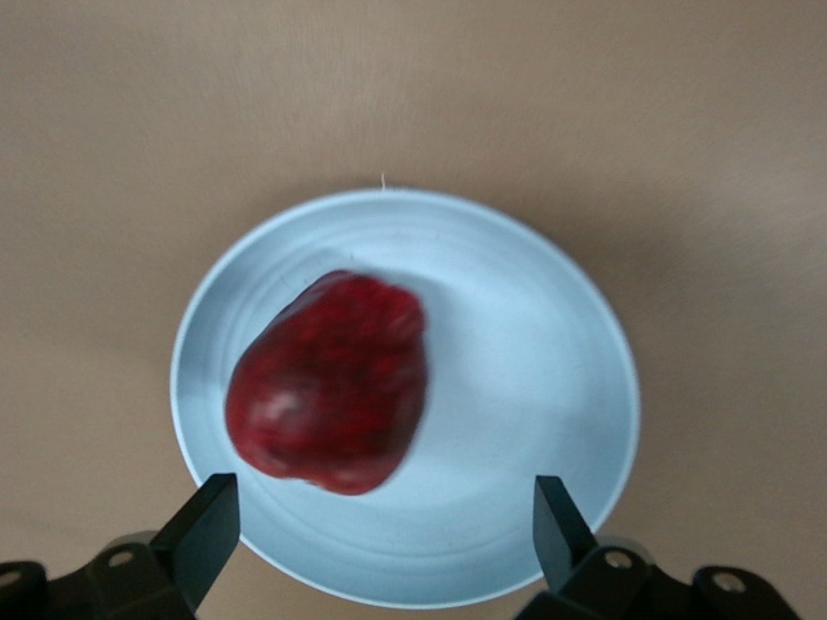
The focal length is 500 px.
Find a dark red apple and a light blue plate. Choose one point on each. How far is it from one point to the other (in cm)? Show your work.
Dark red apple: at (330, 382), depth ≈ 17.7 cm
Light blue plate: at (542, 348), depth ≈ 21.6 cm
Difference in the image plane ≈ 8.5 cm
Depth difference = 21.6 - 17.7 = 3.9 cm
Distance = √(difference in the image plane² + depth difference²) = √(8.5² + 3.9²) = 9.4 cm
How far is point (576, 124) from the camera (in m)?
0.197
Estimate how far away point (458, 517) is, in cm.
24.3
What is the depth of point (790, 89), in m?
0.188
